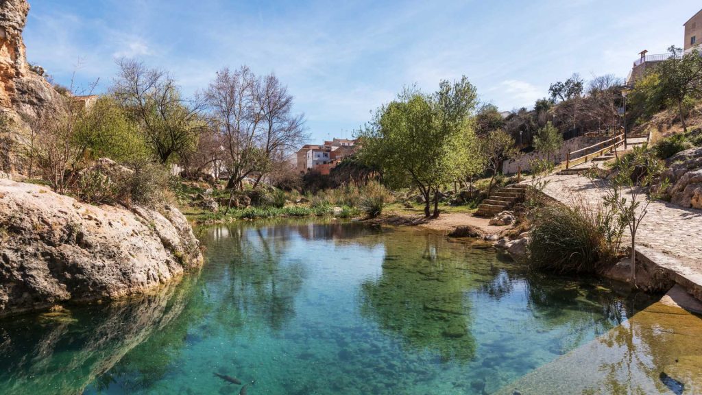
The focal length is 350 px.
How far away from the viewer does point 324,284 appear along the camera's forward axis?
26.4 ft

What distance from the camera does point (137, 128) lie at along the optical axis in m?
22.8

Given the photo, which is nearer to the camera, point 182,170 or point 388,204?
point 388,204

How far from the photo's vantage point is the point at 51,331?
16.1 feet

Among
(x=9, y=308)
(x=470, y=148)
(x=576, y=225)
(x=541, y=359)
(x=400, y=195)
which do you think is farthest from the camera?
(x=400, y=195)

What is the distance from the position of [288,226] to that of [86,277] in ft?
45.3

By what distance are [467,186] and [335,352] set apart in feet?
74.2

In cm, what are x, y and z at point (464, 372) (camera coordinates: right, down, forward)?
(132, 204, 405)

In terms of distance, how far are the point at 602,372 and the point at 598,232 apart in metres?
4.92

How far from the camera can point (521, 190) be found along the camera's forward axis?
1859 centimetres

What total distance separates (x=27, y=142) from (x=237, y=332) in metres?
13.6

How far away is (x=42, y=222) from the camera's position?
5.64m

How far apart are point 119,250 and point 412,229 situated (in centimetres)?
1294

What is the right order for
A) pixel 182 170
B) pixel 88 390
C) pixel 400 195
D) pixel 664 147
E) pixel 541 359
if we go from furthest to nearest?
pixel 182 170
pixel 400 195
pixel 664 147
pixel 541 359
pixel 88 390

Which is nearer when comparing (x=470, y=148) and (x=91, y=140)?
(x=91, y=140)

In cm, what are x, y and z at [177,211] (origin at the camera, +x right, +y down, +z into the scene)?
(-487, 39, 975)

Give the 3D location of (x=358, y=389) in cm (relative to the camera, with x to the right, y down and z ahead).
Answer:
(8, 205, 371)

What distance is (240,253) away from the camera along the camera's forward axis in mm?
11602

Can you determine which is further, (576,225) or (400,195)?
(400,195)

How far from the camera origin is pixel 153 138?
26.0 meters

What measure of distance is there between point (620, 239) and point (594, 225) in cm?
60

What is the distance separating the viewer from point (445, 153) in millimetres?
17516

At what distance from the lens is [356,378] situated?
3945 mm
